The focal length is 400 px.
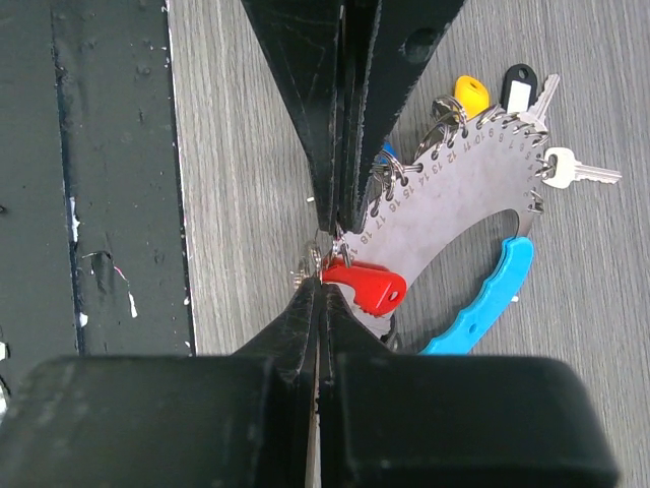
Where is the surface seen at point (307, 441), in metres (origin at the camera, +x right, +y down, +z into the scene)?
(-0.003, 0.033, 0.066)

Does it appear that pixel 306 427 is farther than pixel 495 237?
No

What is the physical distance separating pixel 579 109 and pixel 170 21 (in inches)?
9.87

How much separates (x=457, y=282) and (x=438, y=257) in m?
0.019

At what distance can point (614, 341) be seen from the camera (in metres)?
0.244

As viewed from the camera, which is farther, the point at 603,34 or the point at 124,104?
the point at 603,34

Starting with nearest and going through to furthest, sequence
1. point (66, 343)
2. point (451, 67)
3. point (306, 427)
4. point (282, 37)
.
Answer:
1. point (306, 427)
2. point (282, 37)
3. point (66, 343)
4. point (451, 67)

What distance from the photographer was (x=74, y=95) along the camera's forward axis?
0.219 metres

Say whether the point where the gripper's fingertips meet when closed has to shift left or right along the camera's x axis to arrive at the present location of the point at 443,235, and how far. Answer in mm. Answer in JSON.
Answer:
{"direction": "right", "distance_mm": 59}

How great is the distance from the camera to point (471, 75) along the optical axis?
0.239 m

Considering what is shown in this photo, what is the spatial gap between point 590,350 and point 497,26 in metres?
0.206

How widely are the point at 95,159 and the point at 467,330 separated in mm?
228

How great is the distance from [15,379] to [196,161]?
0.153 metres

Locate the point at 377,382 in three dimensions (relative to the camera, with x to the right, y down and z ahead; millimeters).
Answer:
(4, 11, 33)

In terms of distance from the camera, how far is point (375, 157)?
11.8 centimetres

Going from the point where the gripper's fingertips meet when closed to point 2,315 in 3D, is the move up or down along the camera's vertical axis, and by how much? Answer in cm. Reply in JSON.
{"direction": "down", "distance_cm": 2.1}

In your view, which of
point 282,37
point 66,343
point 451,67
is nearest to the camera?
point 282,37

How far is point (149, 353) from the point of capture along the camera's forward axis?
0.221m

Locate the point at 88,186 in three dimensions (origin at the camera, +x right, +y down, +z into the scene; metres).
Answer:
(-0.132, -0.032, 0.219)

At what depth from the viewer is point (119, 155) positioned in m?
0.221

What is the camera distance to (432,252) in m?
0.191

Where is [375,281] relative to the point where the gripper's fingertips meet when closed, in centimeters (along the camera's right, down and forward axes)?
(2.3, -0.3, 1.4)

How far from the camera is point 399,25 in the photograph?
0.082 metres

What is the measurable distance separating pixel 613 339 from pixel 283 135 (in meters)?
0.236

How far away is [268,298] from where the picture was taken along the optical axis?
8.93 inches

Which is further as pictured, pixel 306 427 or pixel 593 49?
pixel 593 49

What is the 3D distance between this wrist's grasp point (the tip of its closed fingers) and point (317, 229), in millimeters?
81
